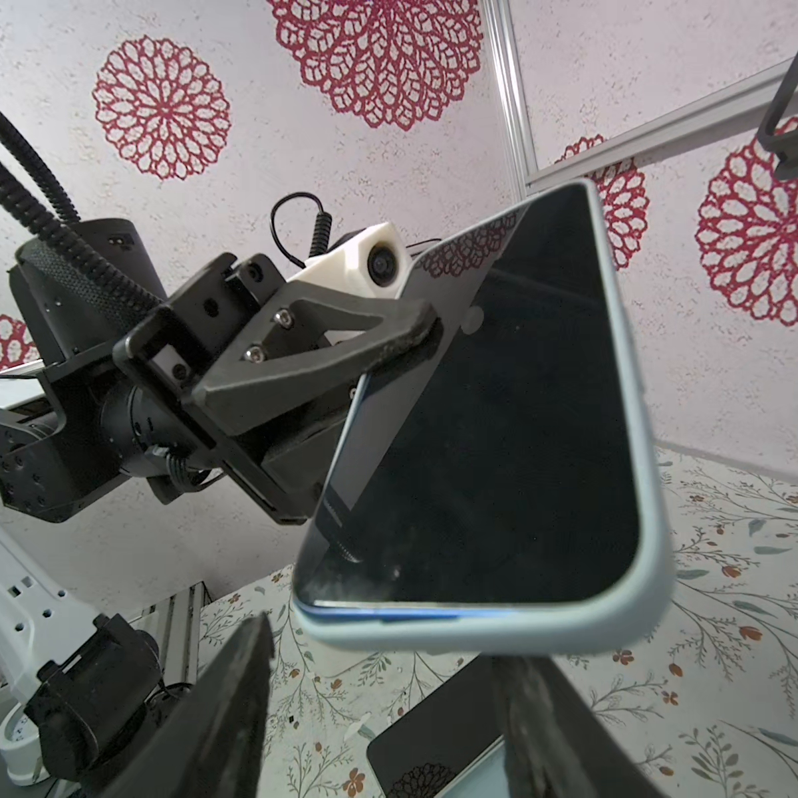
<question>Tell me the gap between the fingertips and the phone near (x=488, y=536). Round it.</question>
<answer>4 centimeters</answer>
